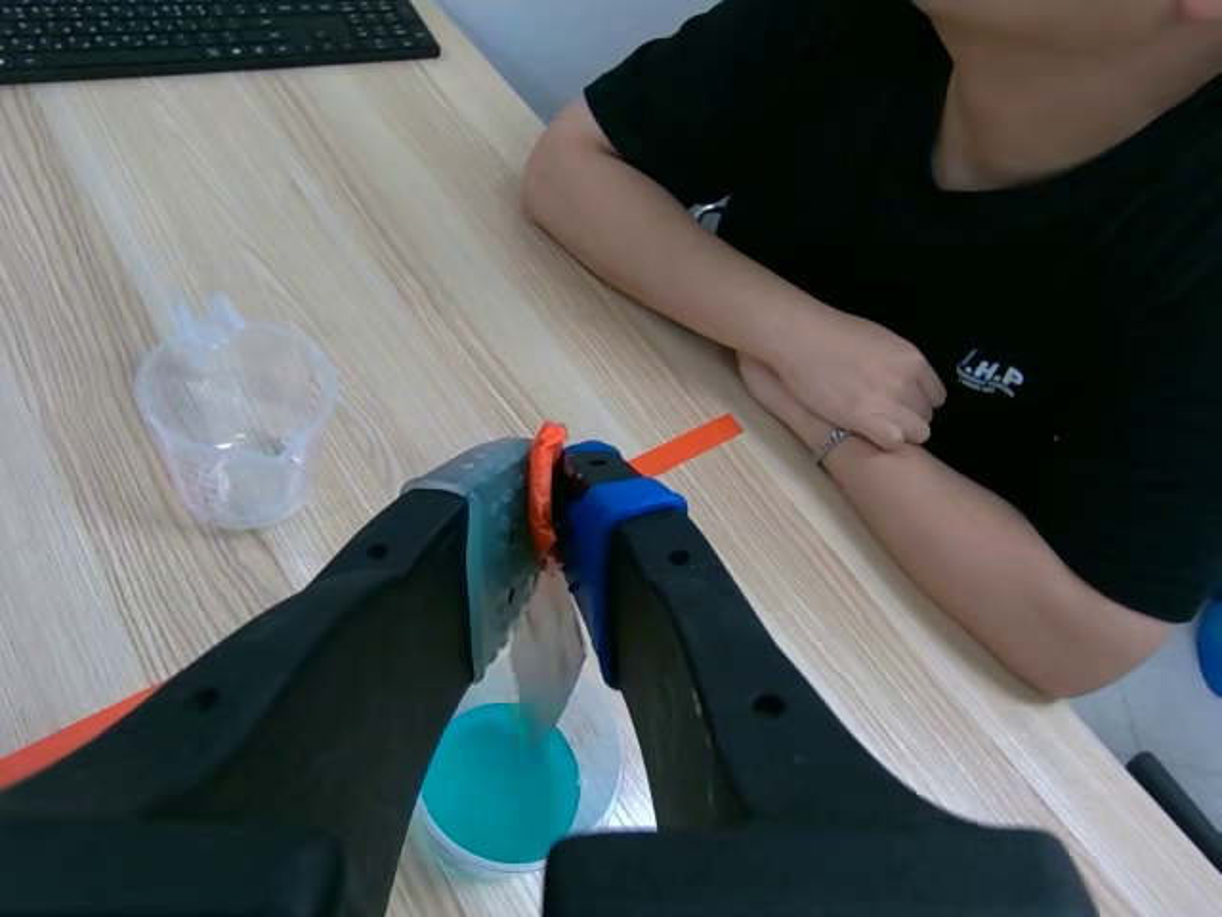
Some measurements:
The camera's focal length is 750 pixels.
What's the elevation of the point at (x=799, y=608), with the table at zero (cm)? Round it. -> It's 0 cm up.
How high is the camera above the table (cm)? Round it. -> The camera is at 42 cm.
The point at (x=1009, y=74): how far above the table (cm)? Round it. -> Its height is 26 cm.
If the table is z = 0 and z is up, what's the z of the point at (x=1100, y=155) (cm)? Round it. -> It's 25 cm up.
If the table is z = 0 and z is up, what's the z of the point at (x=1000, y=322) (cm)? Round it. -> Its height is 14 cm.
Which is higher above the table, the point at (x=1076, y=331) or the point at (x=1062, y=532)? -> It's the point at (x=1076, y=331).
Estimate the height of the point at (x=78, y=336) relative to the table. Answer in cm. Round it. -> It's 0 cm up.
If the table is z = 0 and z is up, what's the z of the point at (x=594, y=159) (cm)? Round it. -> Its height is 8 cm.
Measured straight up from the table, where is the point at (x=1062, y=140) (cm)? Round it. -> Its height is 24 cm.
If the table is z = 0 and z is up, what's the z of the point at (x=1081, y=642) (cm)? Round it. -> It's 6 cm up.
